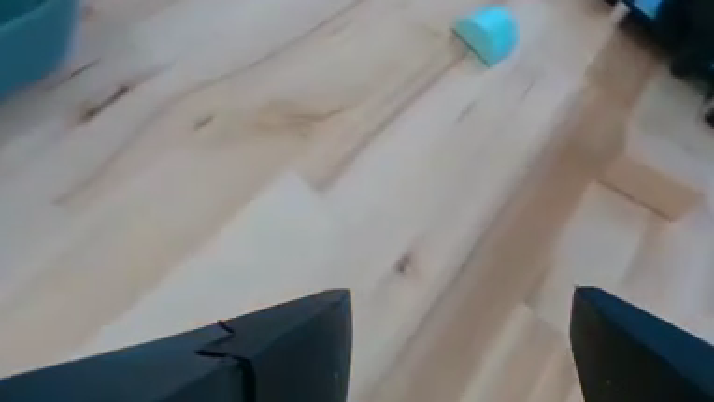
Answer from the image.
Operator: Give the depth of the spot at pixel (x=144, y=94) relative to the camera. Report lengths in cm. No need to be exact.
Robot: 30cm
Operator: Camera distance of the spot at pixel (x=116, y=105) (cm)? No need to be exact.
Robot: 29cm
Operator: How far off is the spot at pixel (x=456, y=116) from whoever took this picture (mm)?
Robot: 357mm
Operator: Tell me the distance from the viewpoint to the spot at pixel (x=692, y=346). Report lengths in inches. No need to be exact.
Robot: 3in
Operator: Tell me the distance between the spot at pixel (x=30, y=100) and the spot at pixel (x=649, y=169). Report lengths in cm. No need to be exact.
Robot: 36cm
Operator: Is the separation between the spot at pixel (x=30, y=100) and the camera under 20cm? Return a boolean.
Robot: False
